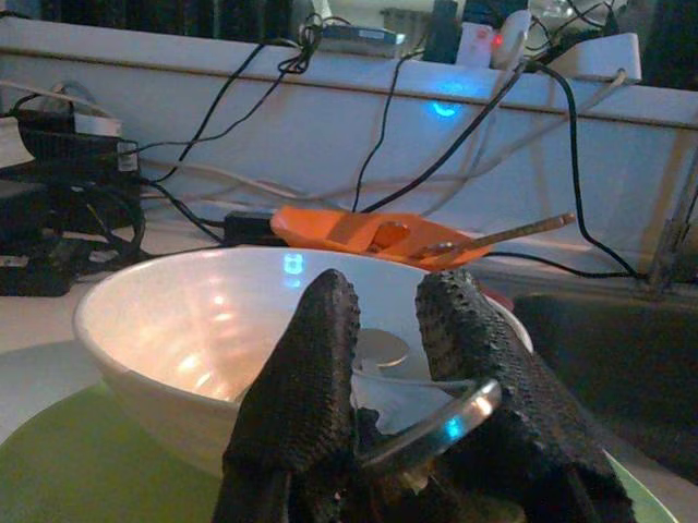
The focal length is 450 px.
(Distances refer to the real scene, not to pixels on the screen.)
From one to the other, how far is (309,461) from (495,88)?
1.769ft

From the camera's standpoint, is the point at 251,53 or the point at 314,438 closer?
the point at 314,438

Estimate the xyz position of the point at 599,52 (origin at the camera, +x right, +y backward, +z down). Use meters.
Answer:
(0.272, -0.486, -0.232)

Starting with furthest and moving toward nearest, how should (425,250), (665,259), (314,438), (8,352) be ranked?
1. (665,259)
2. (425,250)
3. (8,352)
4. (314,438)

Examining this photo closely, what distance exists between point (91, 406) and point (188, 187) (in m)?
0.45

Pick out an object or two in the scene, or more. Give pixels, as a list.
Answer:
- metal spoon (435, 422)

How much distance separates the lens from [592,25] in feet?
1.75

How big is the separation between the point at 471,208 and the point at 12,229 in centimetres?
47.3

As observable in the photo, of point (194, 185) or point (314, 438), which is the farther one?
point (194, 185)

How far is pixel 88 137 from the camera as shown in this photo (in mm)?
492

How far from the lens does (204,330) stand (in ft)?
0.66

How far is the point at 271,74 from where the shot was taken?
1.742 feet

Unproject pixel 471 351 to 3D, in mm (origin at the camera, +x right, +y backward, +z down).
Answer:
(18, -67, 14)

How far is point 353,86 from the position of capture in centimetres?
52.9

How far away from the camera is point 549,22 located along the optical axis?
590mm

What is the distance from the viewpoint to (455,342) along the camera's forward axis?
71mm

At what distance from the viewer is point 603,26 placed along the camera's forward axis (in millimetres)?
494

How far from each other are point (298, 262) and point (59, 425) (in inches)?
4.96
